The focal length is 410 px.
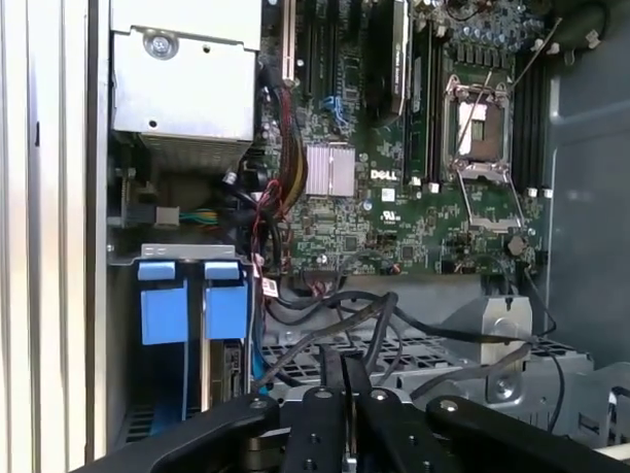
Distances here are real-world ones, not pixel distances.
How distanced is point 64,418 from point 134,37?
0.297 m

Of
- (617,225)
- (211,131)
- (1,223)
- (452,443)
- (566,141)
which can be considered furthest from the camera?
(566,141)

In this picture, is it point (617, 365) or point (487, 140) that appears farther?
point (487, 140)

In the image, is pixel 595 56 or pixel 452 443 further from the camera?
pixel 595 56

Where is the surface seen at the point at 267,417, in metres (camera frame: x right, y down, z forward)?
(-0.012, 0.046, 0.102)

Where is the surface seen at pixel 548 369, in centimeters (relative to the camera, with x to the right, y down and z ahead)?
(19.6, 11.2, 34.0)

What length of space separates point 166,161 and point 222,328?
0.382ft

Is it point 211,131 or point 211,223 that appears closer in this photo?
point 211,131

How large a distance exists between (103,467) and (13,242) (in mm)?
300

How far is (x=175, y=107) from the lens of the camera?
186mm

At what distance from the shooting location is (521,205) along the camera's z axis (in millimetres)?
430

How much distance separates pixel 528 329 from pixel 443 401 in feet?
0.868

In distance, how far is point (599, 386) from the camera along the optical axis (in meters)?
0.332

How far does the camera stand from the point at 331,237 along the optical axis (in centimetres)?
36.3

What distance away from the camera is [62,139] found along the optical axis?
0.317 m

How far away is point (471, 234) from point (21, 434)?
0.428m

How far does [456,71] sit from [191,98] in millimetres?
300

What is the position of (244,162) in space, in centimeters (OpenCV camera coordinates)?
(-5.7, -6.0, 33.2)

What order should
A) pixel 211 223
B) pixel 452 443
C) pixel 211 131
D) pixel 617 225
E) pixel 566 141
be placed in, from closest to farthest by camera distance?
1. pixel 452 443
2. pixel 211 131
3. pixel 211 223
4. pixel 617 225
5. pixel 566 141

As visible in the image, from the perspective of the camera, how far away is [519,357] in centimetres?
29.2

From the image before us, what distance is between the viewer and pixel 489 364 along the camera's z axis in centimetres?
31.9

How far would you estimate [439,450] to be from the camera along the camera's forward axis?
82 millimetres

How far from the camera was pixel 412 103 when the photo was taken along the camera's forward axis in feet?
1.222
